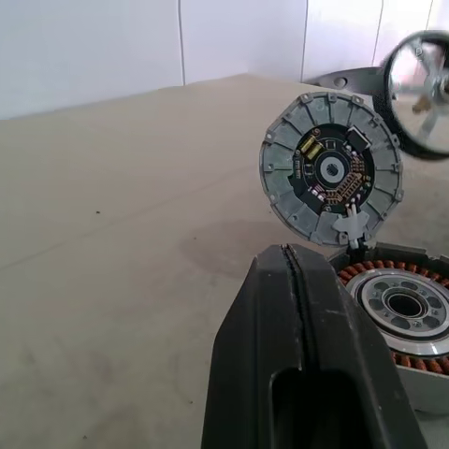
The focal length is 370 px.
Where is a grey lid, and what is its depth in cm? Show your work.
Position in the image: (330, 166)
Opposite edges: (279, 117), (383, 221)
Apparent span = sqrt((383 - 279)**2 + (221 - 117)**2) = 147 px
True span ~ 8.4 cm
Depth = focal length * true span / apparent span = 370 * 8.4 / 147 = 21.1 cm
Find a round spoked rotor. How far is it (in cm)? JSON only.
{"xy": [441, 119], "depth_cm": 23.6}
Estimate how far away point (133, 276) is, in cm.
22.8
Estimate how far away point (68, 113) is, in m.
0.53
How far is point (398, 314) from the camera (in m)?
0.17
